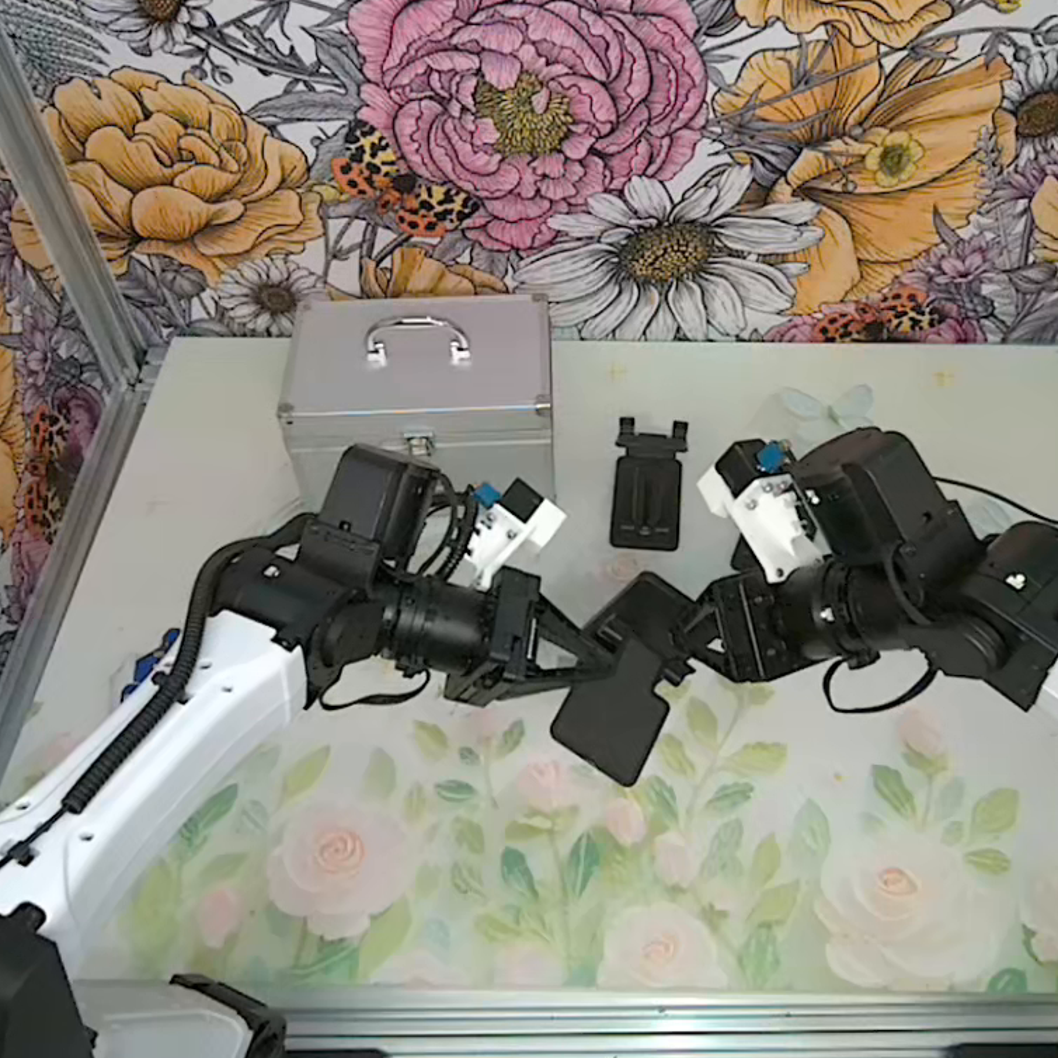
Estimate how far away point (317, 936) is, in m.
0.831
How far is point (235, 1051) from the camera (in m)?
0.637
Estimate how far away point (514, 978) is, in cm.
81.3
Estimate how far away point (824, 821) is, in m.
0.889
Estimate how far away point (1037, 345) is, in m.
1.289
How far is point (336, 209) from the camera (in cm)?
112.8
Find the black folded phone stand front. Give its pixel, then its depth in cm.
(647, 483), 102.9 cm
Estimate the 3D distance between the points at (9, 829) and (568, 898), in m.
0.503
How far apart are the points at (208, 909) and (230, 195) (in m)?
0.692
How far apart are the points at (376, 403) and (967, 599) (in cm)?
62.4
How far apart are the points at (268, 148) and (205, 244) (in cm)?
15.9
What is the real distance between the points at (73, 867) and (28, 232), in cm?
83.4
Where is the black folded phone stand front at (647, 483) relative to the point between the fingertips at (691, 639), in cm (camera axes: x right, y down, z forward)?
-1.6, -9.9, 28.6
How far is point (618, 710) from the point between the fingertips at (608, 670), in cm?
2.9
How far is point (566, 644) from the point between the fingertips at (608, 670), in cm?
3.5
